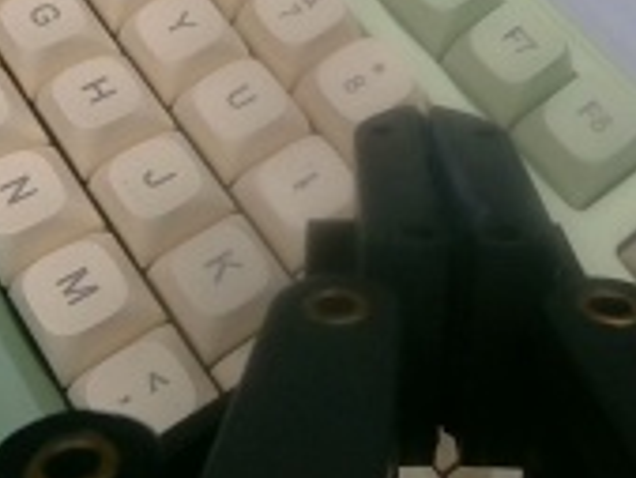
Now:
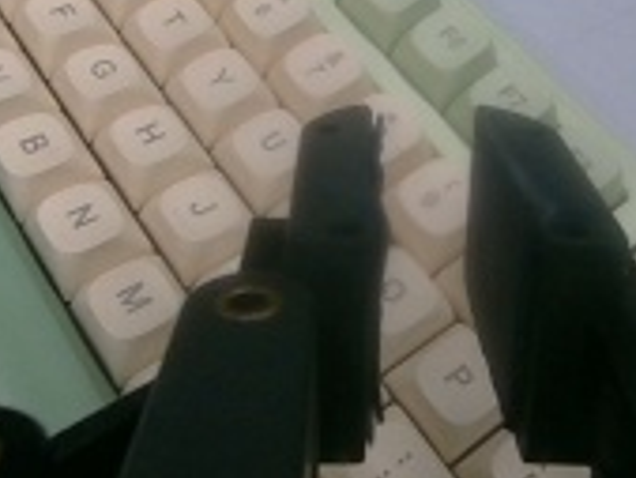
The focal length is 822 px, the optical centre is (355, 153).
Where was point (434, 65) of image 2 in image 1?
[429, 5]
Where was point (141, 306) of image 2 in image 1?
[86, 296]
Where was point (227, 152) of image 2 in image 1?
[189, 111]
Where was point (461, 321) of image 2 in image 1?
hidden
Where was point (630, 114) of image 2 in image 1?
out of view
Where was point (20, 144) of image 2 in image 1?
out of view
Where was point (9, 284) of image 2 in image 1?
out of view
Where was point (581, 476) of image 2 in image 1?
out of view
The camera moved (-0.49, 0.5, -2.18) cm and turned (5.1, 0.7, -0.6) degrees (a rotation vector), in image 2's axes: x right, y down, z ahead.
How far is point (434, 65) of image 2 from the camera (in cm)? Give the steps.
In image 1: (429, 5)
Lens distortion: small
Corrected for the turn = (429, 5) rotated by (-5.1, -0.7, 0.6) degrees = (419, 80)
Shift in x = 419 - 434 = -15 px
Pixels from centre = 419 - 355 = 64 px
Depth = (focal length * move right - pixels from centre * move ahead) / shift = (822 * (-0.49) - 64 * (-2.18)) / (-15) = (-402.78 - (-139.52)) / (-15) = -263.26 / (-15) = 17.6 cm
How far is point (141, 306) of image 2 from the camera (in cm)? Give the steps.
In image 1: (86, 296)
Lens distortion: small
Corrected for the turn = (86, 296) rotated by (-5.1, -0.7, 0.6) degrees = (67, 371)
Shift in x = 67 - 141 = -74 px
Pixels from centre = 67 - 355 = -288 px
Depth = (focal length * move right - pixels from centre * move ahead) / shift = (822 * (-0.49) - (-288) * (-2.18)) / (-74) = (-402.78 - 627.84) / (-74) = -1030.62 / (-74) = 13.9 cm
